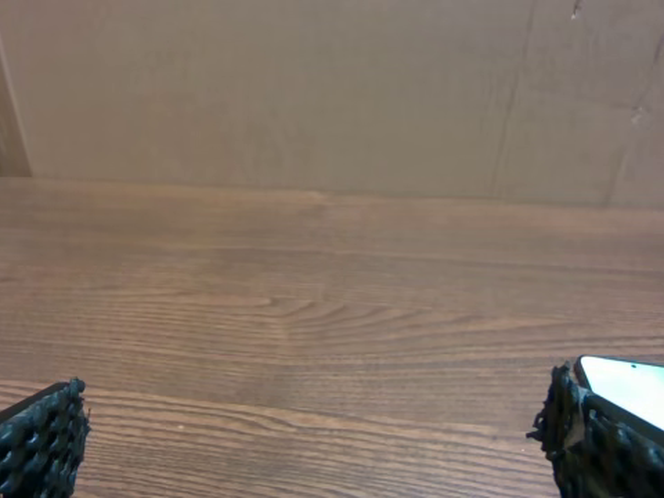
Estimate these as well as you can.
The forward offset of the phone @ [659, 401] from the gripper's fingertips along the gripper's pointing direction is 5.9 inches.
For the fingers to line up with the phone @ [659, 401], the hand should shift 9.4 inches to the right.
